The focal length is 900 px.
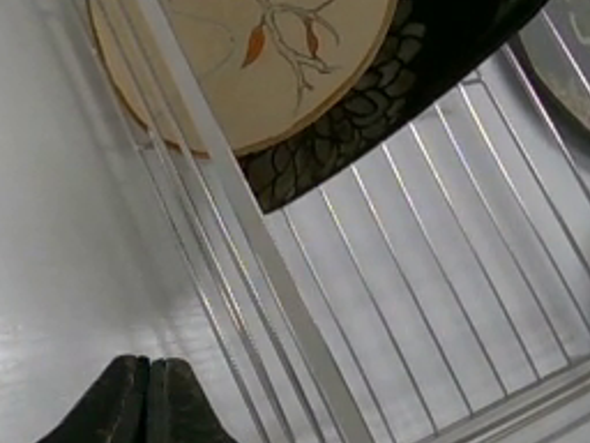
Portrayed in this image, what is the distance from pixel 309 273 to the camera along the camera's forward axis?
511 mm

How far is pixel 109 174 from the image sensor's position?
1.533 ft

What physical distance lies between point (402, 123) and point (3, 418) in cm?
22.0

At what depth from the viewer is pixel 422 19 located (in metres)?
0.409

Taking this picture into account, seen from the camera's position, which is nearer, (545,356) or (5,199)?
(5,199)

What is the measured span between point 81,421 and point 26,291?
0.321 metres

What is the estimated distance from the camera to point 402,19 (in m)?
0.416

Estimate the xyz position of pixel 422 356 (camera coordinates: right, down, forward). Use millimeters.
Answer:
(72, 78, 528)

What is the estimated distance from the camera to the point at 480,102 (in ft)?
2.157

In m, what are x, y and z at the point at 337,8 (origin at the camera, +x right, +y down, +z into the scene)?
(0.017, -0.091, 0.398)

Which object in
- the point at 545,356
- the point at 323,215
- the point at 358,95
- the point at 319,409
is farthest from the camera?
the point at 545,356

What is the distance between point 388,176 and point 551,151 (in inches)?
6.29

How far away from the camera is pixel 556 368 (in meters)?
0.583

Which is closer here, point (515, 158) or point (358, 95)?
point (358, 95)

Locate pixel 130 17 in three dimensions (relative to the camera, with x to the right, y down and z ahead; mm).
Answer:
(-83, -102, 453)

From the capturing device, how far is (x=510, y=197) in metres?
0.630

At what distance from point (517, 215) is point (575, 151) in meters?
0.097

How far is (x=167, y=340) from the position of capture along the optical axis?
0.443m

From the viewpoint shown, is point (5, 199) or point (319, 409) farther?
point (319, 409)

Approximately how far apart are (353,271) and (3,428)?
0.746ft

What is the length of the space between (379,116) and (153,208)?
13.0 centimetres

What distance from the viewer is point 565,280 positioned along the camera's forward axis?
2.034 feet

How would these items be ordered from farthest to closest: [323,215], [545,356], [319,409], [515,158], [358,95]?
1. [515,158]
2. [545,356]
3. [323,215]
4. [319,409]
5. [358,95]
